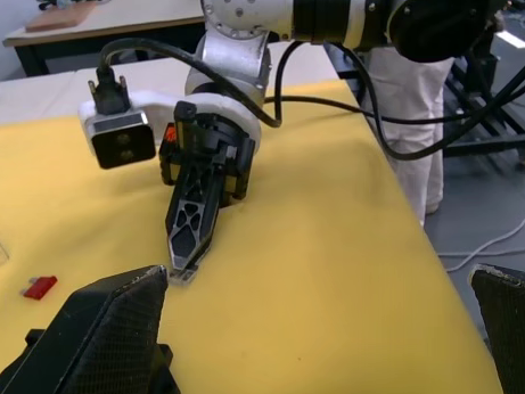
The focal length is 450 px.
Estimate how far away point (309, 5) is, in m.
0.307
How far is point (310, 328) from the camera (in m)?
0.231
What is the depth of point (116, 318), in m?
0.073
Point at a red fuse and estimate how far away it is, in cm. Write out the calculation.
Position in the image: (41, 286)
Opposite edges: (27, 298), (48, 277)
Size in pixels = √((48 − 27)² + (298 − 277)²) = 30 px
Physical size ≈ 1.8 cm
Depth = focal length × physical size / size in pixels = 450 × 1.8 / 30 = 27.0 cm
